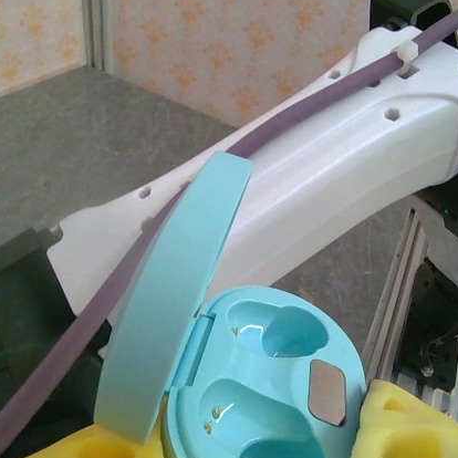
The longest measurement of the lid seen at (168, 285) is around 52mm.
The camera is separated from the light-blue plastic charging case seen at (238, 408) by 83mm.
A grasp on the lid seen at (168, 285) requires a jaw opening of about 11mm.
